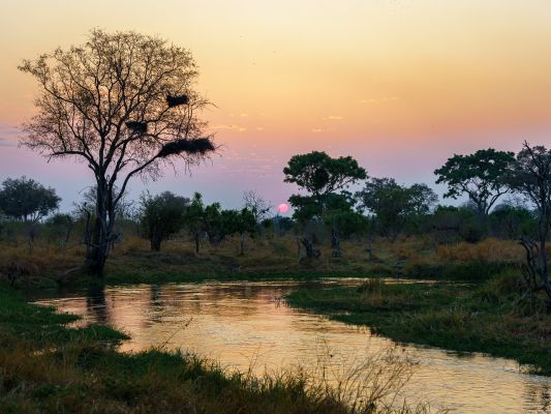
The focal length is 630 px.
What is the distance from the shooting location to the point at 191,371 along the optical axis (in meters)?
10.2

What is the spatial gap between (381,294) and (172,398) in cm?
1705

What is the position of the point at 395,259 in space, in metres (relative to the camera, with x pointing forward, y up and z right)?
(46.01, -3.84, 8.83)

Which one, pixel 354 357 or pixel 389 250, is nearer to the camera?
pixel 354 357

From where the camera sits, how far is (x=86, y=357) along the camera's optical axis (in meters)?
11.3

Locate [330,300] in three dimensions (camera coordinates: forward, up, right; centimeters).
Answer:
(2428, -363, 213)

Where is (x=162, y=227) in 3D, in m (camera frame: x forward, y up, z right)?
(47.05, -1.52, -8.47)

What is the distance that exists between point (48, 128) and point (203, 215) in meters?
19.5

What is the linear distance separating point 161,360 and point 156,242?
3605 centimetres

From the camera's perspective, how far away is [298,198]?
57.3m

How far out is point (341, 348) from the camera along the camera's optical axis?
14.9 meters

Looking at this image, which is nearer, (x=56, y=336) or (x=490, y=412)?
(x=490, y=412)

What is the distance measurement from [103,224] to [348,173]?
27115mm

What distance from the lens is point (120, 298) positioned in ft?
88.6

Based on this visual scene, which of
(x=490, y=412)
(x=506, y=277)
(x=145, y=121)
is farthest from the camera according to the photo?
(x=145, y=121)

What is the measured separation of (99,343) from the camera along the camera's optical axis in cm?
1249

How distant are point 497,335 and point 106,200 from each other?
26818 millimetres

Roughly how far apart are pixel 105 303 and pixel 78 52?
54.0 feet

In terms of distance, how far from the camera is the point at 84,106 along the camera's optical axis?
35.6 meters

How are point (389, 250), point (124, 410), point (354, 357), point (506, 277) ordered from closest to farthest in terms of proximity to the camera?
point (124, 410)
point (354, 357)
point (506, 277)
point (389, 250)

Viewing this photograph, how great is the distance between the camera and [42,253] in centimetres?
3728

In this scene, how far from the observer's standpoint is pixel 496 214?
2766 inches

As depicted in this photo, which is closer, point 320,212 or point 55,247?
point 55,247
